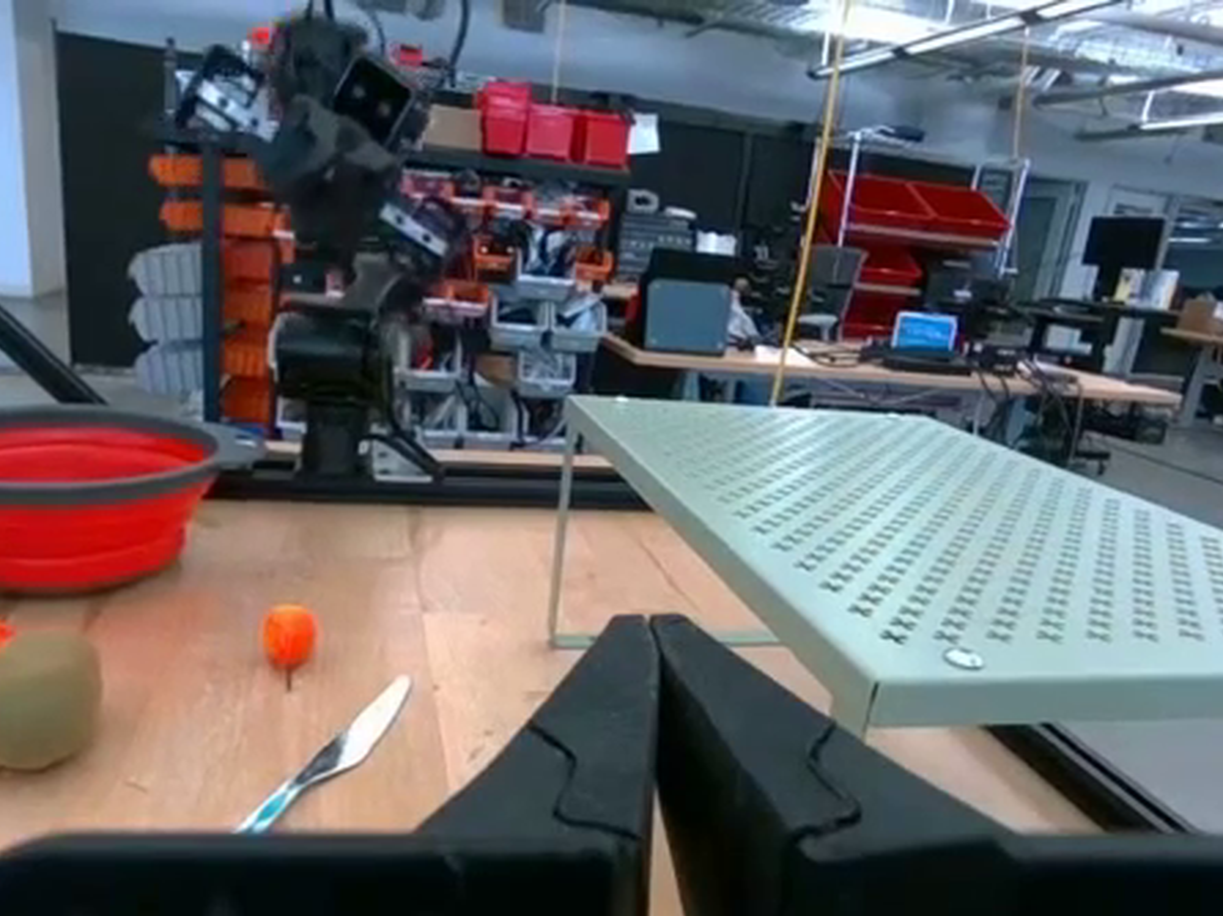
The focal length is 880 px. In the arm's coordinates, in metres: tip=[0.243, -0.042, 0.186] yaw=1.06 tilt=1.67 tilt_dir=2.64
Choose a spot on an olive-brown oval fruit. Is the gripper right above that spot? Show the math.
Olive-brown oval fruit: at (39, 689)
Where the gripper would land: below the picture
Gap right in the picture ≈ -0.214 m
Gap up in the picture ≈ 0.229 m
Picture right, in the arm's axes = (cos(yaw), sin(yaw)) = (cos(1.06), sin(1.06)) = (0.489, 0.872)
Picture up, in the arm's axes = (-sin(yaw), cos(yaw)) = (-0.872, 0.489)
Move = gap right × picture right + gap up × picture up = -0.214 × (0.489, 0.872) + 0.229 × (-0.872, 0.489) = (-0.304, -0.075) m
Goal = tip + move = (0.243, -0.042) + (-0.304, -0.075) = (-0.061, -0.117) m
Distance to move = √((-0.304)² + (-0.075)²) = 0.313 m
Lined up (within 0.02 m)? 0.313 ≥ 0.02, so no
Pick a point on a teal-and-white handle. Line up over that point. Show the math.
Teal-and-white handle: at (270, 810)
Where the gripper would land: below the picture
Gap right in the picture ≈ -0.113 m
Gap up in the picture ≈ 0.213 m
Picture right, in the arm's axes = (cos(yaw), sin(yaw)) = (cos(1.06), sin(1.06)) = (0.489, 0.872)
Picture up, in the arm's axes = (-sin(yaw), cos(yaw)) = (-0.872, 0.489)
Move = gap right × picture right + gap up × picture up = -0.113 × (0.489, 0.872) + 0.213 × (-0.872, 0.489) = (-0.241, 0.006) m
Goal = tip + move = (0.243, -0.042) + (-0.241, 0.006) = (0.002, -0.036) m
Distance to move = √((-0.241)² + 0.006²) = 0.241 m
Lined up already (within 0.02 m)? 0.241 ≥ 0.02, so no
